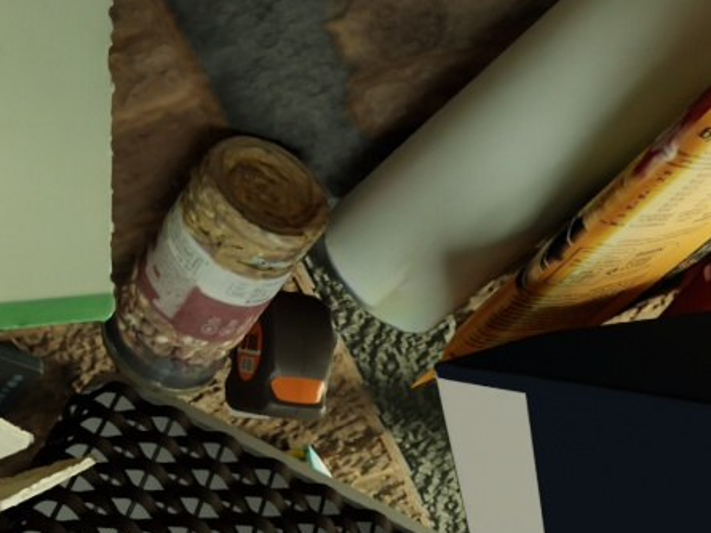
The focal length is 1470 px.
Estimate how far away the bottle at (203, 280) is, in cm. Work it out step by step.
Edges: (292, 153), (130, 377)
Real size ≈ 11.4 cm
Apparent size = √((292 - 130)² + (377 - 153)²) = 276 px
Depth = focal length × real size / apparent size = 1470 × 11.4 / 276 = 60.7 cm
